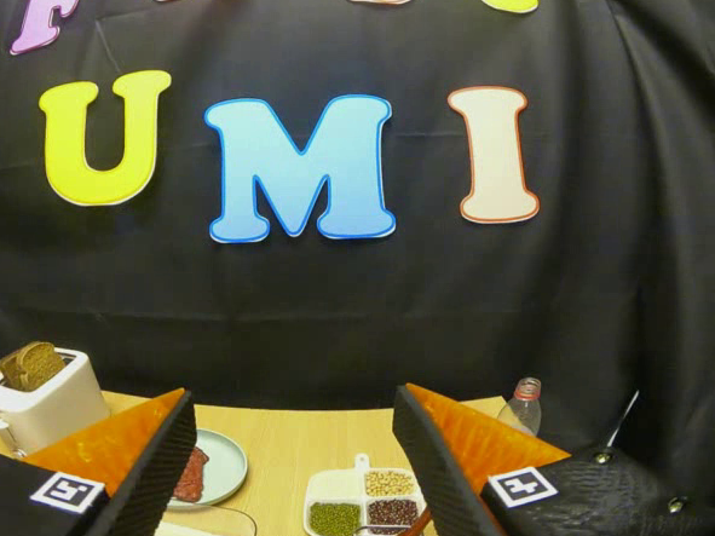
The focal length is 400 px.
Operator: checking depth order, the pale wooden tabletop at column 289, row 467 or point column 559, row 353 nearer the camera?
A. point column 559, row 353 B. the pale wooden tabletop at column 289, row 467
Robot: B.
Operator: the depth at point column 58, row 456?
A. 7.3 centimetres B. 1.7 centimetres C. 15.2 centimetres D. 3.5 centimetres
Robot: A.
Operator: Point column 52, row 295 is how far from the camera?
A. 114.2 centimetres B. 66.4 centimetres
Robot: B.
